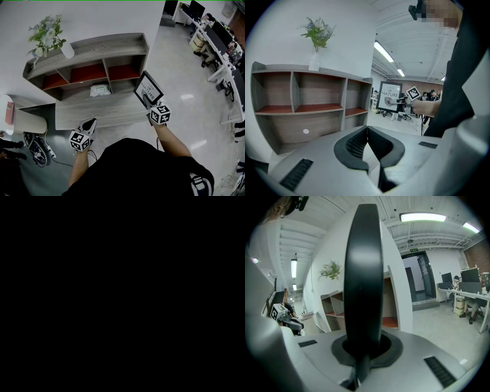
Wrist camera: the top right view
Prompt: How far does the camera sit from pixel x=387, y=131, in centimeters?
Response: About 8.2 centimeters

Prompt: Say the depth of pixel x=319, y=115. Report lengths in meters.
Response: About 0.362 meters

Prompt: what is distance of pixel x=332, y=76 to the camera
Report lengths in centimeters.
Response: About 31.7 centimeters

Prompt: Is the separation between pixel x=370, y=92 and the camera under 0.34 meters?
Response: No

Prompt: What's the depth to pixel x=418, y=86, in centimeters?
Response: About 369.7 centimeters

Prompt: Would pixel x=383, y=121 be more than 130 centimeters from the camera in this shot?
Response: Yes

